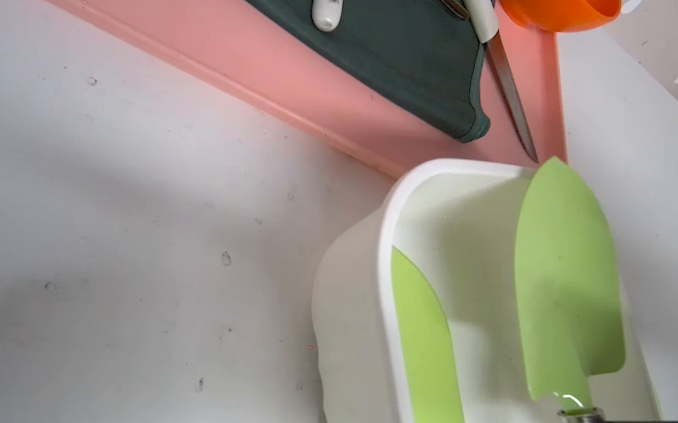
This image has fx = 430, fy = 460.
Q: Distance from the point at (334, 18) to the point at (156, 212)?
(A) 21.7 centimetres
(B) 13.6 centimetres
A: (B)
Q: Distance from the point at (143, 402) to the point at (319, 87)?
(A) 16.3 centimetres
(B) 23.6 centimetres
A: (A)
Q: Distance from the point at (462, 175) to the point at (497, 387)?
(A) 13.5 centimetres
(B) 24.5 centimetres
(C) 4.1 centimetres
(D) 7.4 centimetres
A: (A)
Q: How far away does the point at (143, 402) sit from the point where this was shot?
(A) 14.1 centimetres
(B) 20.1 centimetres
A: (A)
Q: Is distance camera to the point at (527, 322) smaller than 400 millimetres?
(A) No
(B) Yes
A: (B)
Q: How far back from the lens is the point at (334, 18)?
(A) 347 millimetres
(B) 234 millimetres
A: (B)
